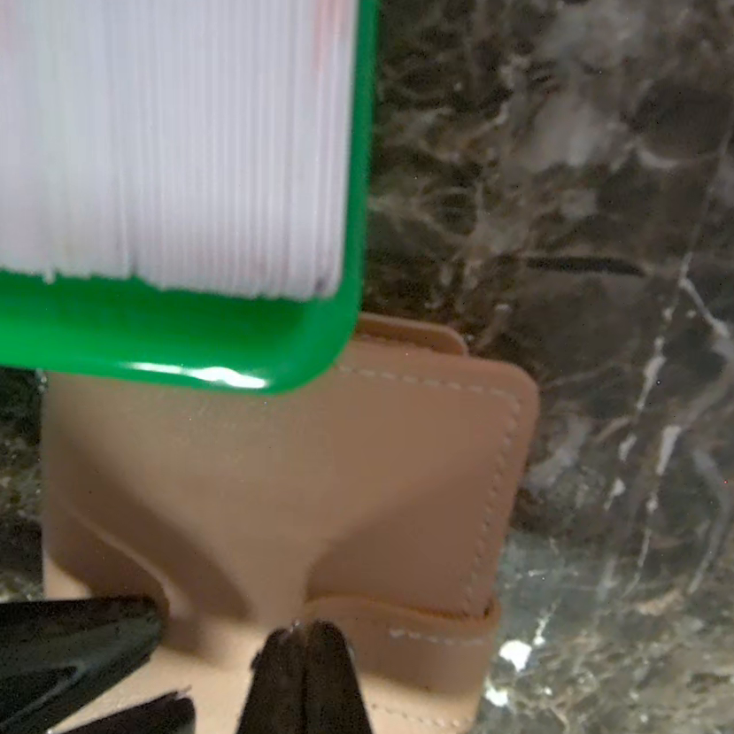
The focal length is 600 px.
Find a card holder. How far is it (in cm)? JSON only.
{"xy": [282, 485], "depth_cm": 9.5}
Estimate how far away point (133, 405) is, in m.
0.097
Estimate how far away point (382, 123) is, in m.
0.093
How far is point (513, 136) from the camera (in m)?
0.090
